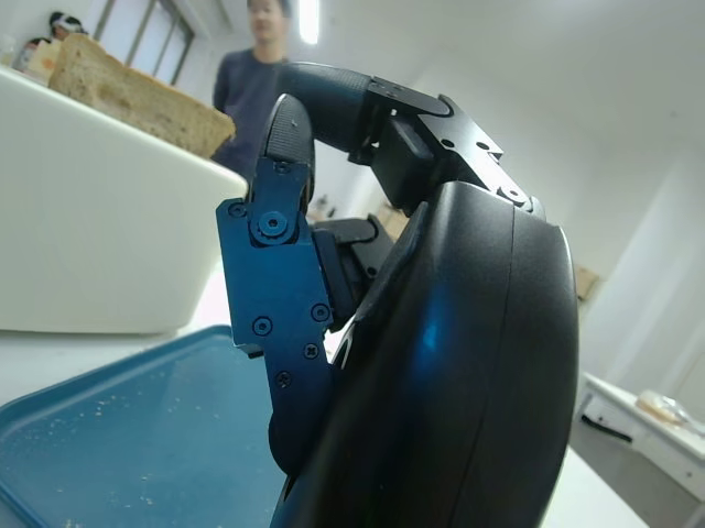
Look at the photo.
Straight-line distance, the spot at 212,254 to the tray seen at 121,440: 0.163 m.
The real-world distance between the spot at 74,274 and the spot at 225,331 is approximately 0.149 m.
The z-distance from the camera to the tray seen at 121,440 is 0.190 m.
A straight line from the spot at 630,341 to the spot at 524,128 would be 2.314 m long.
